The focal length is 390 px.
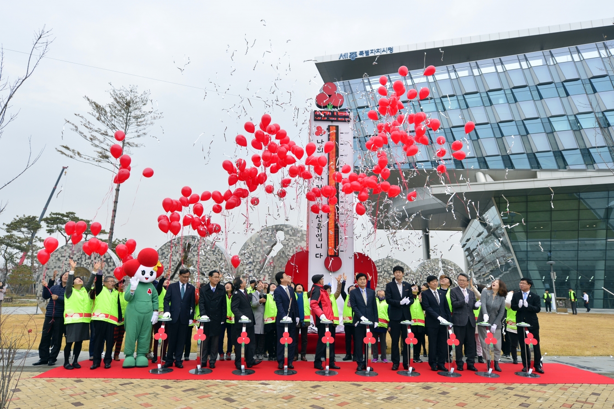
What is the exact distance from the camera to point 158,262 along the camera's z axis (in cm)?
755

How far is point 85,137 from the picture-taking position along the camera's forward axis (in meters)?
19.3

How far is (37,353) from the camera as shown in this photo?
7.53 meters

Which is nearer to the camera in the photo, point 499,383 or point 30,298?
point 499,383

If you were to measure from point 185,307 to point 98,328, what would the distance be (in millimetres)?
1383

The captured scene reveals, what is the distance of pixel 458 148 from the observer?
9.70m

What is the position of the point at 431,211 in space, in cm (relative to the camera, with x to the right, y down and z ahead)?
(877, 49, 2728)

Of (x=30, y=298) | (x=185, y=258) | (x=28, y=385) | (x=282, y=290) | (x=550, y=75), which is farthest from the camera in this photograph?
(x=30, y=298)

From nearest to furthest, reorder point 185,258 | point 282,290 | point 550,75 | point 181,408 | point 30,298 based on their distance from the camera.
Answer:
1. point 181,408
2. point 282,290
3. point 185,258
4. point 550,75
5. point 30,298

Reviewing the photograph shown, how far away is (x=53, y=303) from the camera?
6617 mm

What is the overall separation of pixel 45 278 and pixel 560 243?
25531 millimetres

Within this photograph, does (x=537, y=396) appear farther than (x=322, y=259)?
No

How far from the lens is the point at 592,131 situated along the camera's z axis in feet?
72.4

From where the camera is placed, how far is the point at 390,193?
9.10 m

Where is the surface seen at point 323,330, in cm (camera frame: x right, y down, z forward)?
(29, 216, 664)

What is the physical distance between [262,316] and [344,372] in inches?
71.6

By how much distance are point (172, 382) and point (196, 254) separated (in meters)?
7.89

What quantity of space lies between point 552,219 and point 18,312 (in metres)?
27.2

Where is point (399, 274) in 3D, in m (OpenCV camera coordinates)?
(1.63, 1.23, 6.79)

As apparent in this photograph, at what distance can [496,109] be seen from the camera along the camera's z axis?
23266 mm

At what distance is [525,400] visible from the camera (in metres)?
4.89

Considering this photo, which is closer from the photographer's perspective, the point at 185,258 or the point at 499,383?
the point at 499,383

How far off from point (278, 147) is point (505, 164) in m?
19.2
